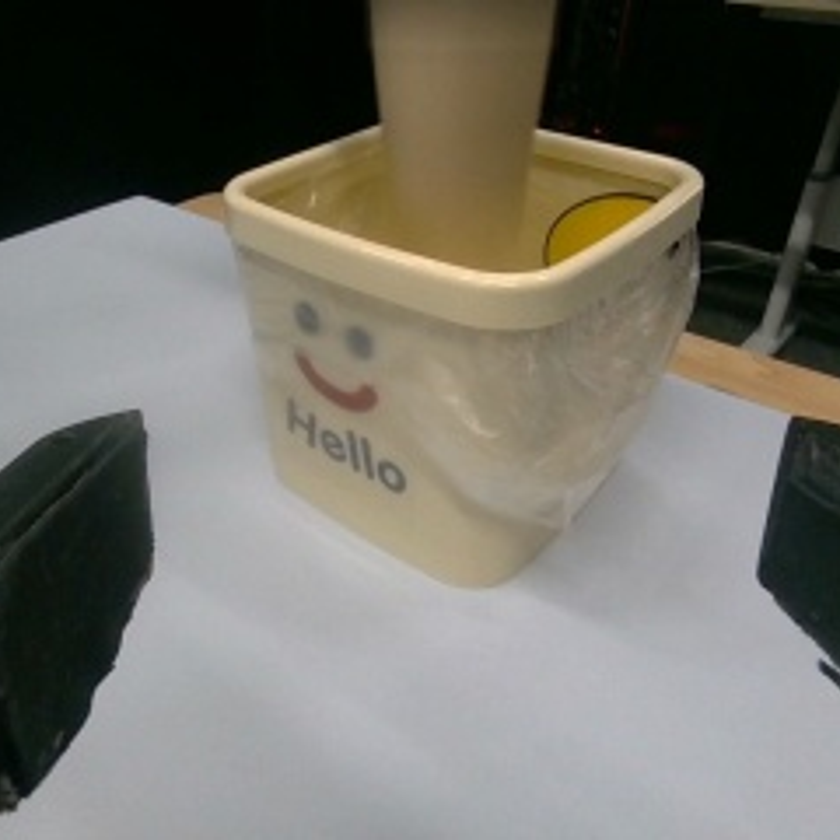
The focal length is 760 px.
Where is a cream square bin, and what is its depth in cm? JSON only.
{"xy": [460, 376], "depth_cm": 25.9}
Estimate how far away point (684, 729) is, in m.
0.272
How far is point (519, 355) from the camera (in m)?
0.248
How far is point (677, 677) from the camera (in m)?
0.291
